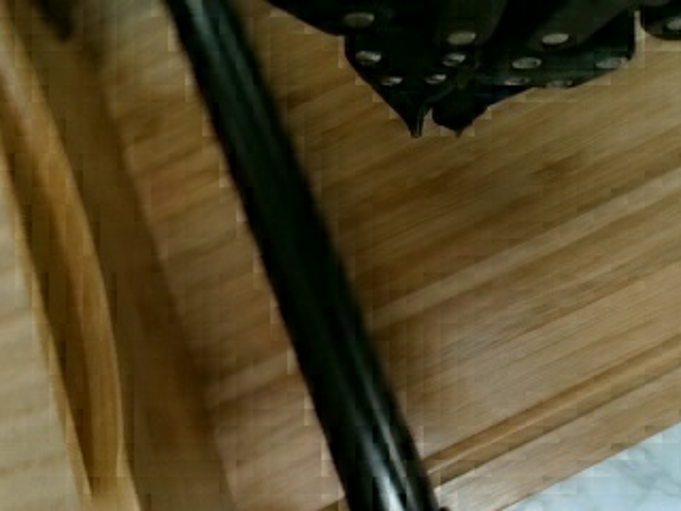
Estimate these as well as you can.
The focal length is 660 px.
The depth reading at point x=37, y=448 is two hundred twenty-eight millimetres.
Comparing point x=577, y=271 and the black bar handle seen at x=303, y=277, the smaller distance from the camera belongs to the black bar handle seen at x=303, y=277.
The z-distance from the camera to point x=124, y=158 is two hundred fifty-three millimetres.
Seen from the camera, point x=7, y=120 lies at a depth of one hundred sixty-six millimetres.
